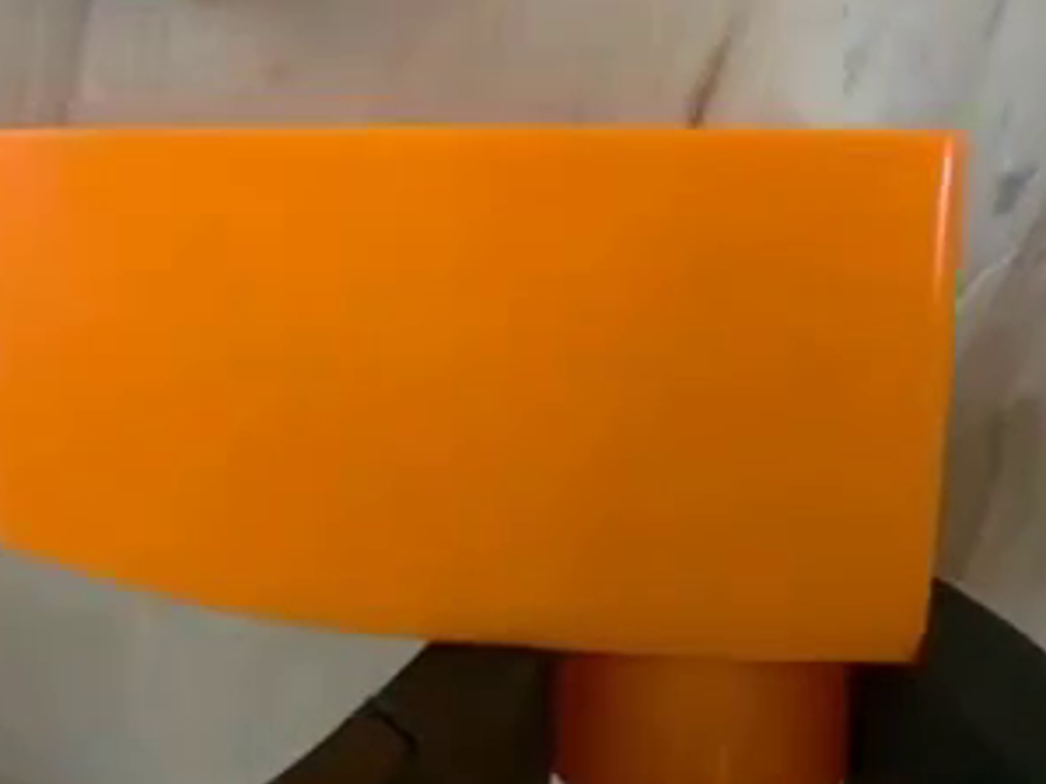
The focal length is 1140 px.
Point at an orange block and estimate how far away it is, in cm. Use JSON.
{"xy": [449, 383], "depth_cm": 7.8}
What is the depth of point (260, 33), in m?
0.115
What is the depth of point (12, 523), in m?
0.087
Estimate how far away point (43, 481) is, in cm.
8.5
